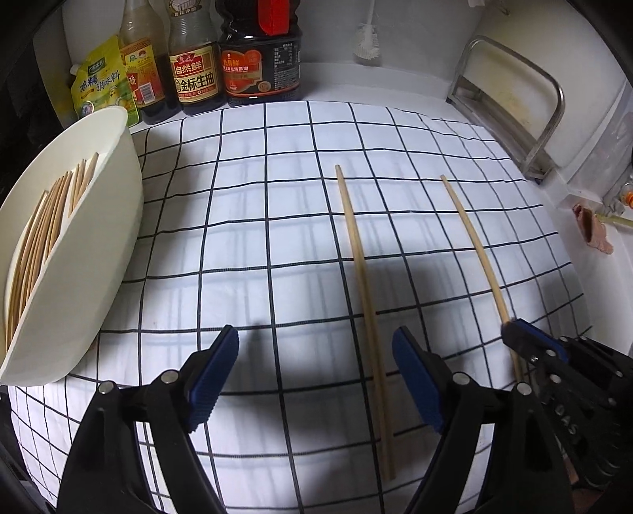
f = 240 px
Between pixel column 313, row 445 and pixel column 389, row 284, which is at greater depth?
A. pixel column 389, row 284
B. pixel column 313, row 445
A
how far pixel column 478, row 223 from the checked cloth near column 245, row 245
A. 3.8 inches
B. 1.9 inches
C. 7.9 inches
C
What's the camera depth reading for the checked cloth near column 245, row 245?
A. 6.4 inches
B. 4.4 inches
A
